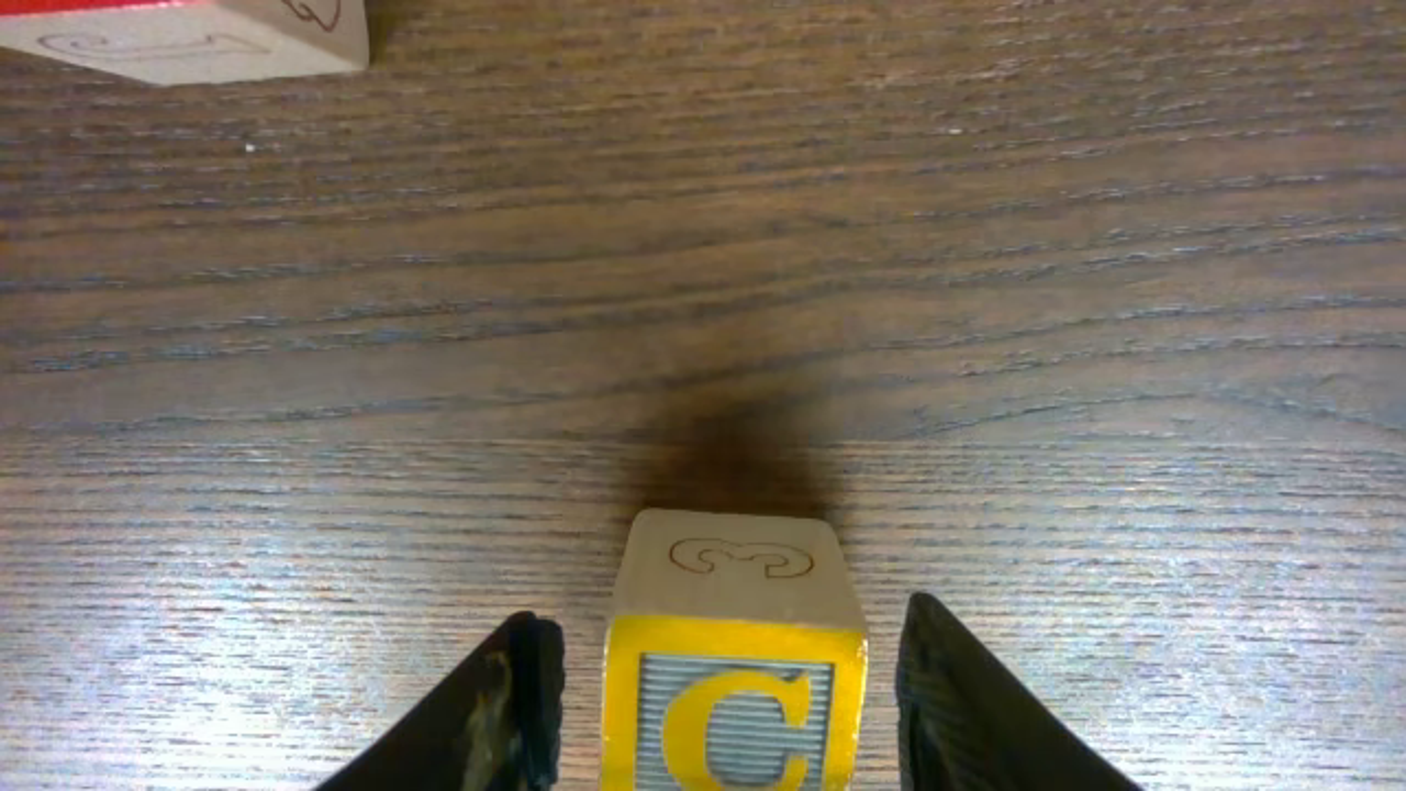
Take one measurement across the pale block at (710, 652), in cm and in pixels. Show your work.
Actual size: about 2.9 cm
Opposite edges: (608, 647), (867, 660)
Size in pixels = sqrt((867 - 608)^2 + (660 - 647)^2) = 259 px
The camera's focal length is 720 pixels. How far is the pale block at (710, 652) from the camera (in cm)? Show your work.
Distance = focal length * actual size / size in pixels = 720 * 2.9 / 259 = 8.1 cm
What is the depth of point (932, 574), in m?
0.11
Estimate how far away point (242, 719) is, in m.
0.12
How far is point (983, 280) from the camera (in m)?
0.10
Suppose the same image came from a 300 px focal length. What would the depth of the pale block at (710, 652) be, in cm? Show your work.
Distance = focal length * actual size / size in pixels = 300 * 2.9 / 259 = 3.4 cm
